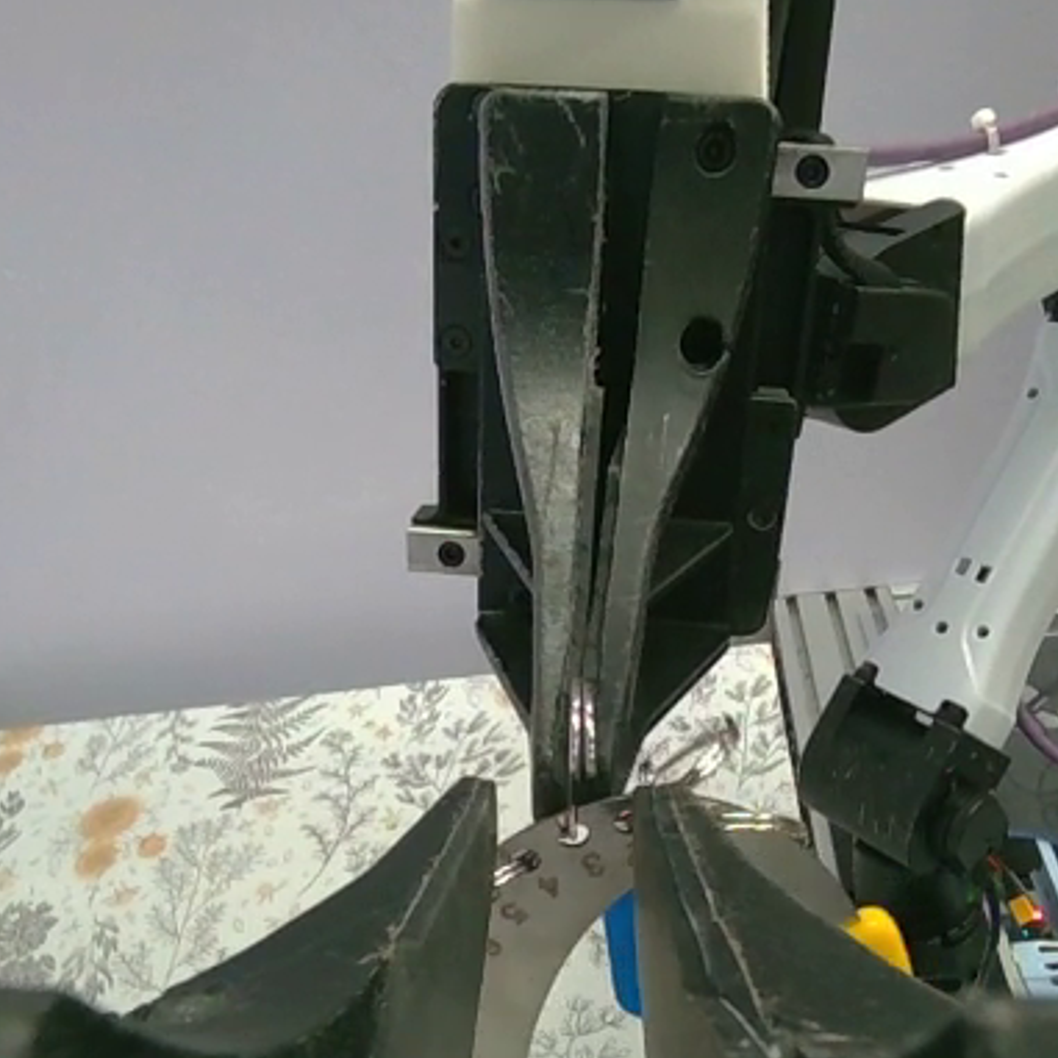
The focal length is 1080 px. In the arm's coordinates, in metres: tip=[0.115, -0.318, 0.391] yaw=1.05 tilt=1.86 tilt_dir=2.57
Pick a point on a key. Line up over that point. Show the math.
Key: at (578, 734)
Going straight down, the gripper lands at: (570, 866)
Error right in the image: about 0.004 m
Error up in the image: about 0.011 m
Image right, in the arm's axes = (cos(yaw), sin(yaw)) = (cos(1.05), sin(1.05)) = (0.498, 0.867)
Image up, in the arm's axes = (-sin(yaw), cos(yaw)) = (-0.867, 0.498)
Move = error right * image right + error up * image up = 0.004 * (0.498, 0.867) + 0.011 * (-0.867, 0.498) = (-0.008, 0.009) m
Goal = tip + move = (0.115, -0.318) + (-0.008, 0.009) = (0.107, -0.309) m
Distance to move = sqrt((-0.008)^2 + 0.009^2) = 0.012 m
Lined up before moving (within 0.02 m)? 0.012 < 0.02, so yes
